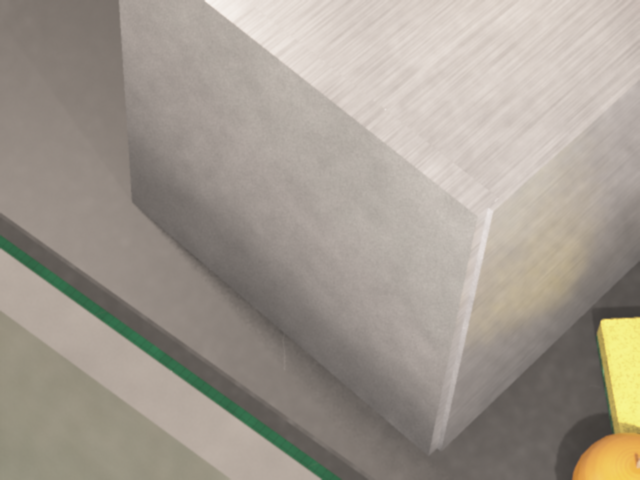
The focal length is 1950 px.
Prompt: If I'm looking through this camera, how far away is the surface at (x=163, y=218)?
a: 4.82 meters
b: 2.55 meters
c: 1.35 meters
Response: c

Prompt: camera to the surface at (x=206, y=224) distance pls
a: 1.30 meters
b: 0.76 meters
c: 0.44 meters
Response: a

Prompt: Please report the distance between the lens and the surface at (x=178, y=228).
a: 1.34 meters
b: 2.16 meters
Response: a

